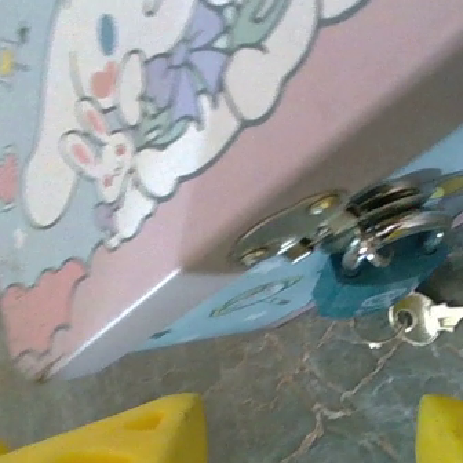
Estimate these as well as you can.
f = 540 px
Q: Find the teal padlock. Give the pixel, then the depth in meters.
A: 371,284, 0.108 meters
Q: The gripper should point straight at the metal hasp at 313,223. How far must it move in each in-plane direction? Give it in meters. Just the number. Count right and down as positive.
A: (0.000, -0.036)
